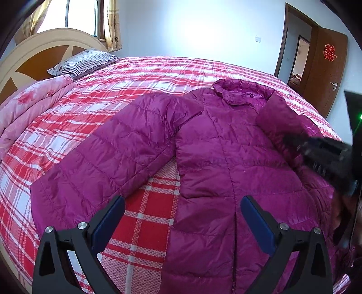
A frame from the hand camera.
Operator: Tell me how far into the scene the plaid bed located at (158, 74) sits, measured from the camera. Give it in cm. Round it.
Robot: That's 51 cm.
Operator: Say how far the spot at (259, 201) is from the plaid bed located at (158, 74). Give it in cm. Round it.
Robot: 58 cm
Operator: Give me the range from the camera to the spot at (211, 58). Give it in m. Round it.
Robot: Approximately 1.68 m.
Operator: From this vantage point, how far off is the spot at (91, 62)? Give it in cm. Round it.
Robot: Somewhere near 69 cm.
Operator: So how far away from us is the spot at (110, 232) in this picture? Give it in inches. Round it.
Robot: The depth is 3 in.
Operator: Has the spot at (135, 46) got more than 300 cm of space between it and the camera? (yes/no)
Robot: No.
